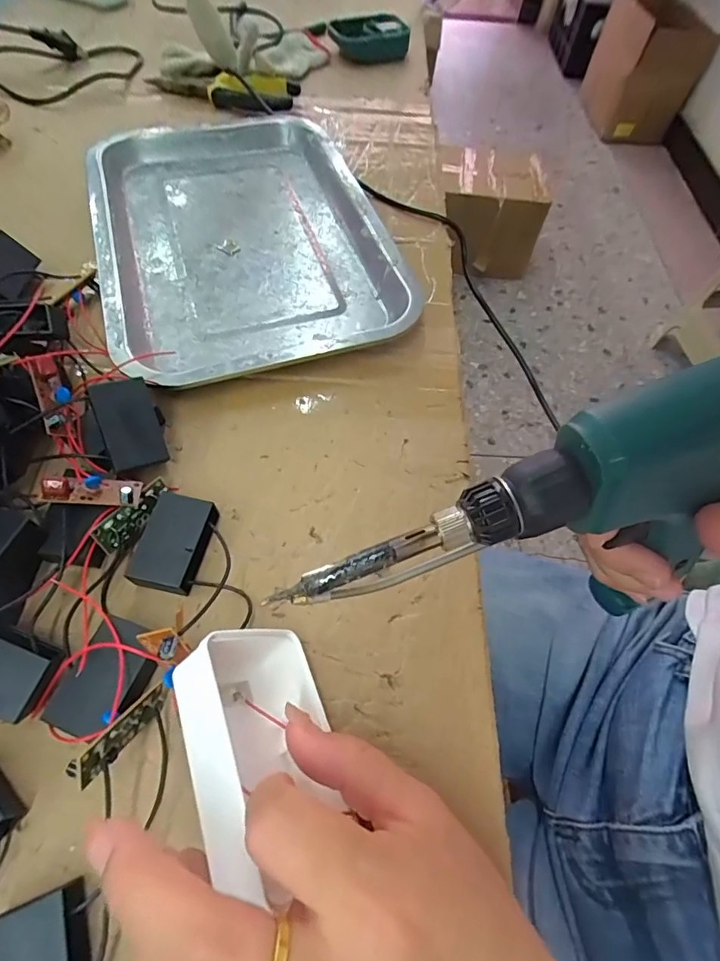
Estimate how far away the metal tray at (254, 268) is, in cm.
36.3
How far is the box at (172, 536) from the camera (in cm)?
24.0
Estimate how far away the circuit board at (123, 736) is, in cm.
18.7
